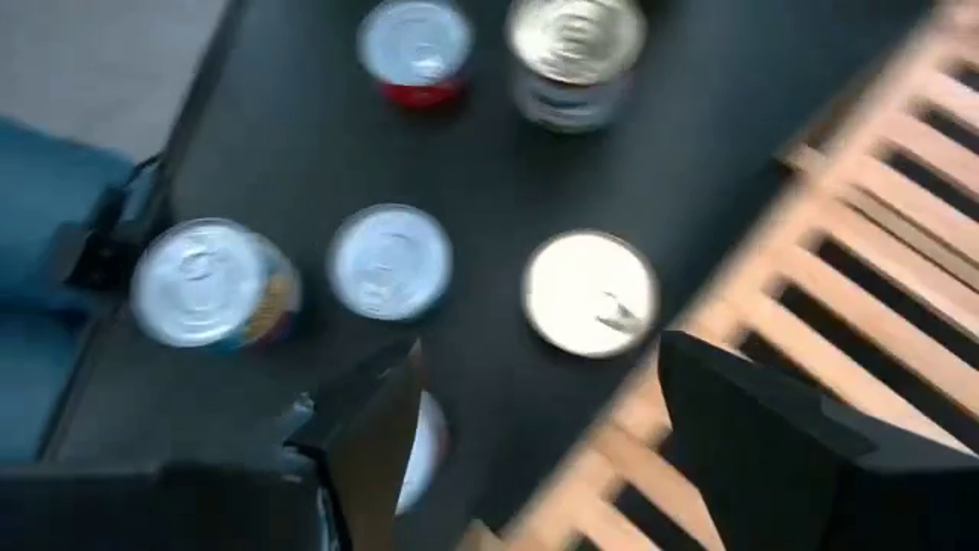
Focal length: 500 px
Edge to edge, how wide is the white-lidded tin? No need to be exact. Answer: 9 centimeters.
How long would a straight line from the white-lidded tin at (589, 296) to the slats at (872, 201) be? No need to be exact. Answer: 17 centimeters.
Tell me: the slats or the white-lidded tin, which is nearer the camera? Answer: The slats.
